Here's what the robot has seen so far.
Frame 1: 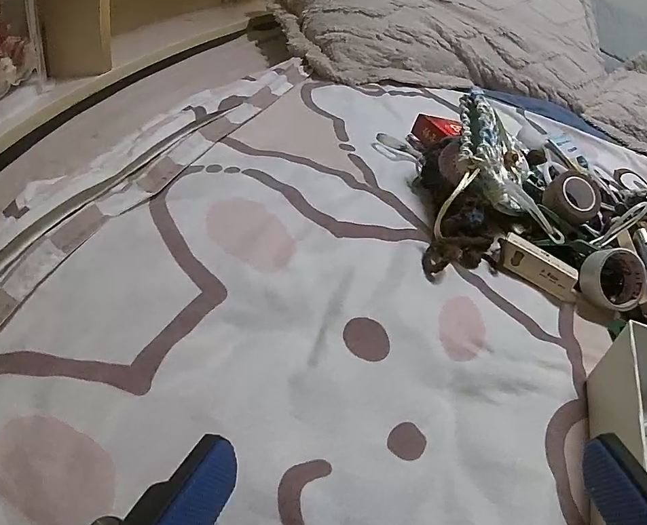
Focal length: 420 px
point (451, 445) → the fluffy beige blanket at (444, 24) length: 59.1 cm.
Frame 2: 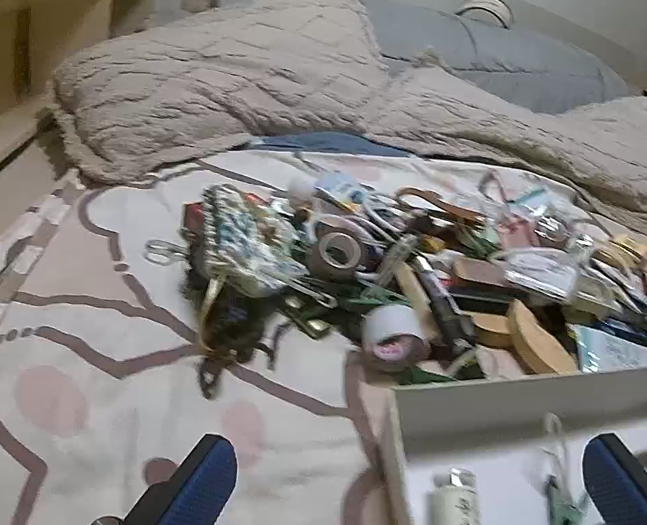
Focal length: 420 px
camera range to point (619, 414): 24.4 cm.
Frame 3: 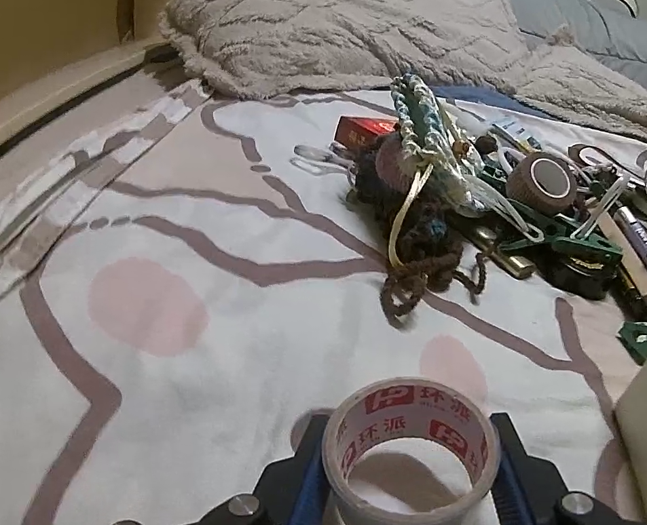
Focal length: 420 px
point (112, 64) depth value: 55.4 cm.
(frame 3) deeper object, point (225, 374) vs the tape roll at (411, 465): Point (225, 374).
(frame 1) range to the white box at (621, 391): 14.8 cm.
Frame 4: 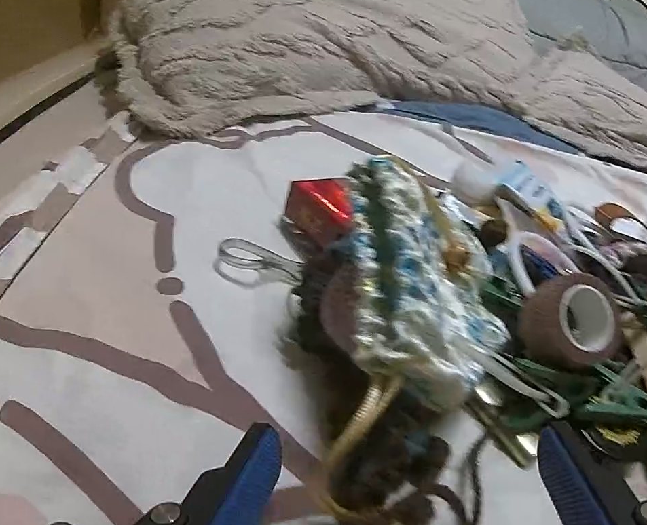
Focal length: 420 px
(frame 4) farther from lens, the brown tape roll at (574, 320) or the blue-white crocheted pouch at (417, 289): The brown tape roll.
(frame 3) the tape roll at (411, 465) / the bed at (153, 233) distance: 16.5 cm.
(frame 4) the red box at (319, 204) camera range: 22.6 cm.
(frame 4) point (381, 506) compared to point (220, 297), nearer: Point (381, 506).
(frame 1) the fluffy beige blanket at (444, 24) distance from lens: 53.7 cm.
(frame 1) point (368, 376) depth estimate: 18.3 cm.
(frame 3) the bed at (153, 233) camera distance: 20.5 cm.
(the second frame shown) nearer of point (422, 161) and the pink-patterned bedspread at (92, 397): The pink-patterned bedspread at (92, 397).
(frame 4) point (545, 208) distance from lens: 25.5 cm.
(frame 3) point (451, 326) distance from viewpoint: 18.2 cm.
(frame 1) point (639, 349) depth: 16.8 cm.
